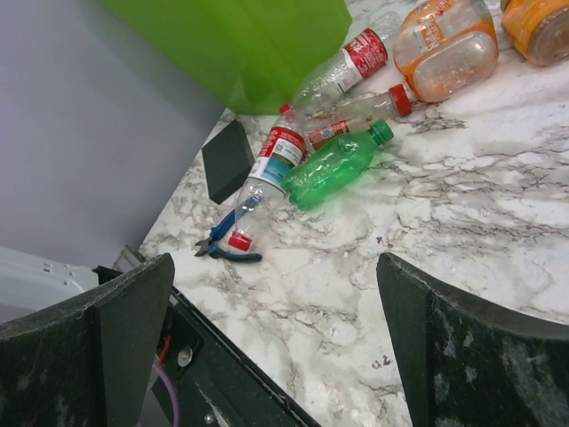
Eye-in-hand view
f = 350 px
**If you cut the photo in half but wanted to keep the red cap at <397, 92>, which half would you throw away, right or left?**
left

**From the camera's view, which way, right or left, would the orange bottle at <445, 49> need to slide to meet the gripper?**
left

